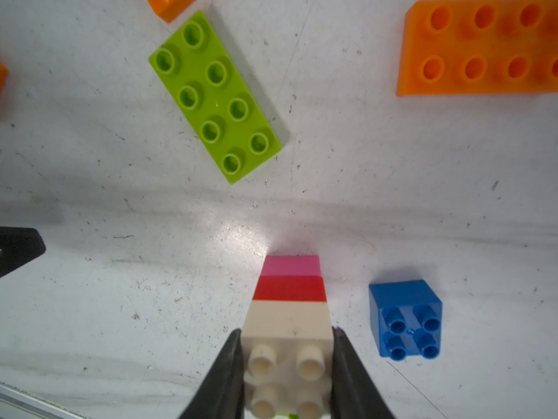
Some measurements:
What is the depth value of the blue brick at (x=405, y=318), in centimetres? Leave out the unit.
12.0
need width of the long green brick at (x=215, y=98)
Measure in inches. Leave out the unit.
1.2
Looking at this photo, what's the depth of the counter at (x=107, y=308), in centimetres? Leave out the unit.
15.5
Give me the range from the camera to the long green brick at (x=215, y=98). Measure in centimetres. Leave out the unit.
10.7
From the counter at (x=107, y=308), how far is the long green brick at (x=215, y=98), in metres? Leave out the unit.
0.146
